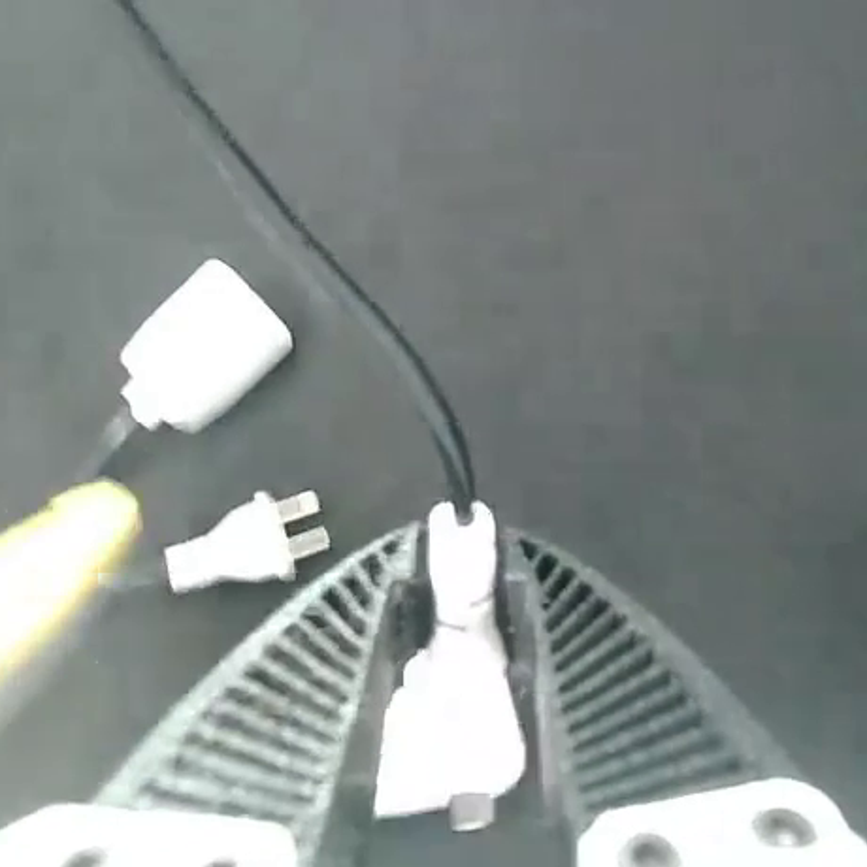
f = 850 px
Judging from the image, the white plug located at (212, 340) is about 60 mm long.
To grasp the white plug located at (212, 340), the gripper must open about 41 mm.
